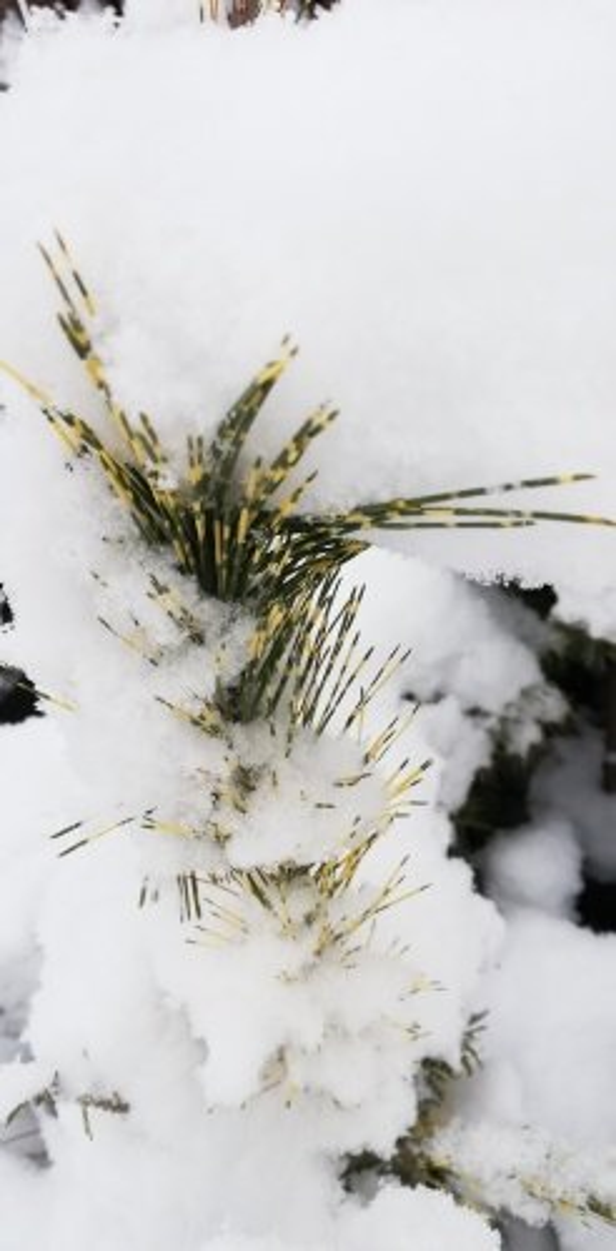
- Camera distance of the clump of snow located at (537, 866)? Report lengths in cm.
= 57.6
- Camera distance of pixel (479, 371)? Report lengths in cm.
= 28.2
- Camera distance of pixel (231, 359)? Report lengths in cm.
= 28.2
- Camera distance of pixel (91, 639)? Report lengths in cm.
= 32.0
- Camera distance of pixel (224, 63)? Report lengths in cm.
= 28.9
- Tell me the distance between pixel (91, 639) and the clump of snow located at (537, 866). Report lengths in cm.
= 31.9
